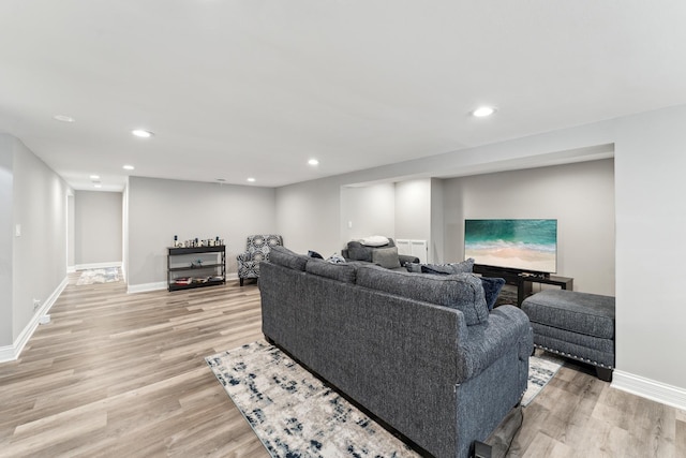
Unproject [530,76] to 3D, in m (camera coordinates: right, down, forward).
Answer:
(1.14, -0.92, 1.80)

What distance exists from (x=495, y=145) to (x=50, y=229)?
6765 millimetres

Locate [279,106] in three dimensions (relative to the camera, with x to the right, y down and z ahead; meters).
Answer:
(-0.49, -0.94, 2.28)

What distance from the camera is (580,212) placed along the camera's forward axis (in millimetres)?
4223

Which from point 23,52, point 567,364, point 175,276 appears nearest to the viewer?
point 23,52

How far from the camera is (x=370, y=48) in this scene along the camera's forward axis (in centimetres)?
150

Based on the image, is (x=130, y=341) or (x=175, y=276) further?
(x=175, y=276)

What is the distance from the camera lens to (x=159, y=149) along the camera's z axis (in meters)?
3.61

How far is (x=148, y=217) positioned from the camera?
5.94m

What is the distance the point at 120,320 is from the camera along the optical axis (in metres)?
4.14

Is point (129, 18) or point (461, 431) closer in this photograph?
point (129, 18)

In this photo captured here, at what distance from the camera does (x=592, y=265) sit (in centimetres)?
412

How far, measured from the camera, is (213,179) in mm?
6215

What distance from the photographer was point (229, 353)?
10.1ft

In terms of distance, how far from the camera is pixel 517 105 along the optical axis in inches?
89.0

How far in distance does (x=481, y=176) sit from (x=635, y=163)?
2.97m

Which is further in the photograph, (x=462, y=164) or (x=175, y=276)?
(x=175, y=276)

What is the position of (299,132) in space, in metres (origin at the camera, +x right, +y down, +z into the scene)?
(-0.43, -0.96, 2.95)

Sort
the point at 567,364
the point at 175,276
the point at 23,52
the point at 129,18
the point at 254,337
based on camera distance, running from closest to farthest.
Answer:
the point at 129,18, the point at 23,52, the point at 567,364, the point at 254,337, the point at 175,276

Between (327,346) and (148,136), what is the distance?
2753 mm

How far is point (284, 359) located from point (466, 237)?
12.8ft

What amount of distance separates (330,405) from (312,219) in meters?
4.44

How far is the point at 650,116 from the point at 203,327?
4.97 m
